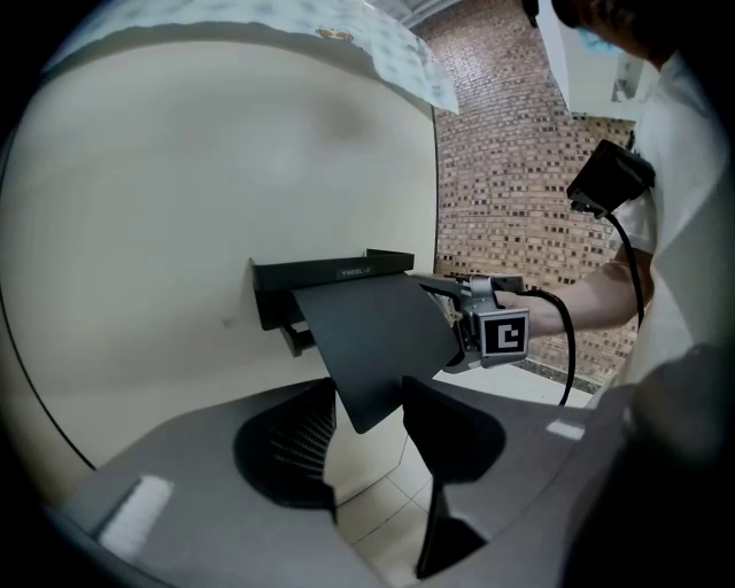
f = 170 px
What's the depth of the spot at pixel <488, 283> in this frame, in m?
It's roughly 0.203 m from the lens.

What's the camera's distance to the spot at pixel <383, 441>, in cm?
48.6 cm, roughly.

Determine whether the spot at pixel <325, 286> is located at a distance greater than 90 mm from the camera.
Yes

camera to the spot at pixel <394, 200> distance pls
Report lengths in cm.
Its depth is about 29.8 cm.

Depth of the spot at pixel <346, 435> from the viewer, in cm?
Roughly 35.8 cm.

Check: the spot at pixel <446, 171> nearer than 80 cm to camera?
No

